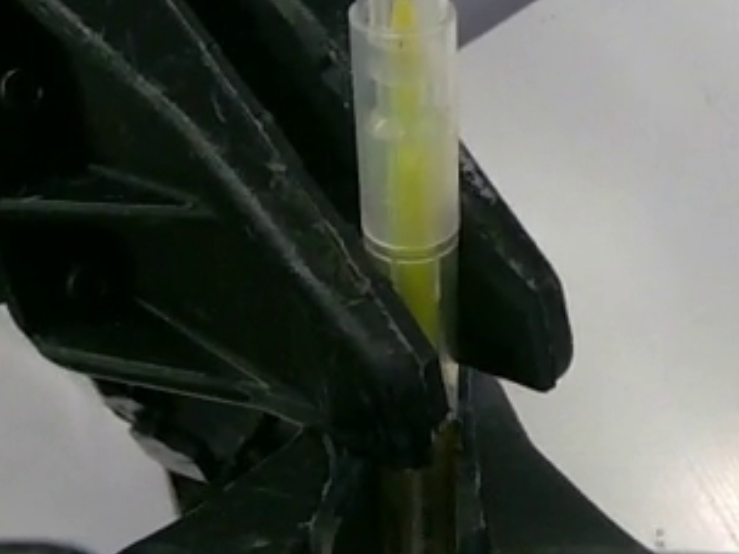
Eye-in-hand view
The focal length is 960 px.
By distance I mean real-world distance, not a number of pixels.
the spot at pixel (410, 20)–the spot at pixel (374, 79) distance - 7 mm
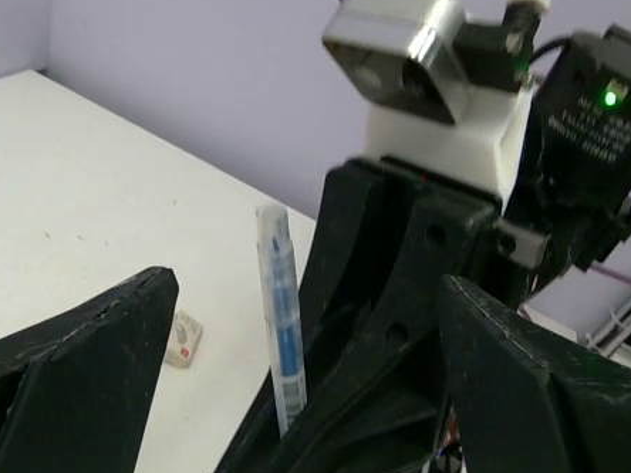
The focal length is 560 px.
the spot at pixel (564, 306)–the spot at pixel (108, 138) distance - 736 mm
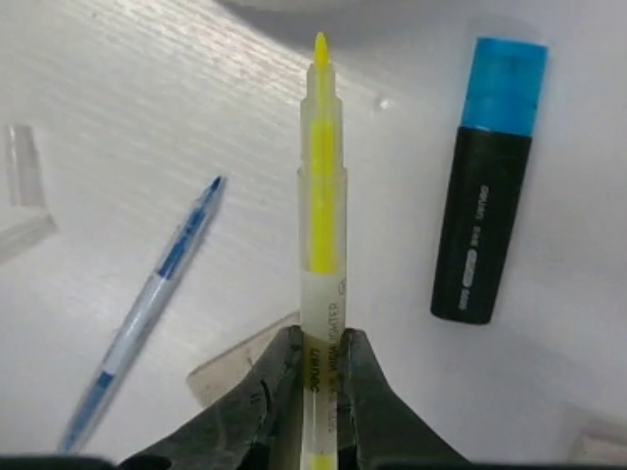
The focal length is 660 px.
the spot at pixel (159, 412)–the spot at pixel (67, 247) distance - 79 mm
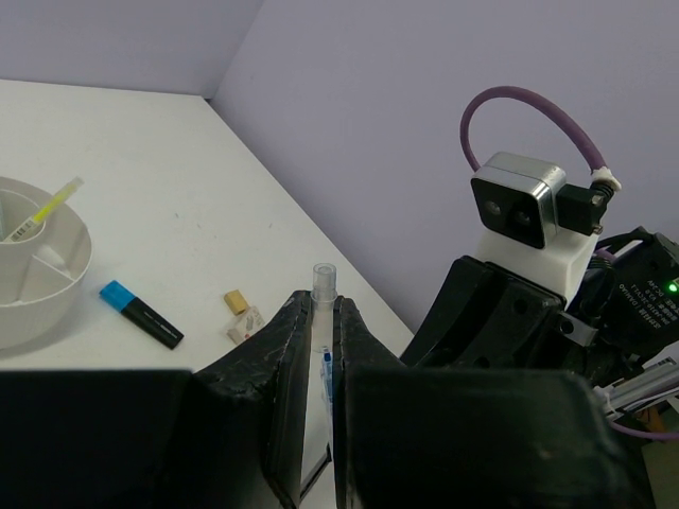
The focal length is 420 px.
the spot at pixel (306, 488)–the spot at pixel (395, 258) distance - 480 mm
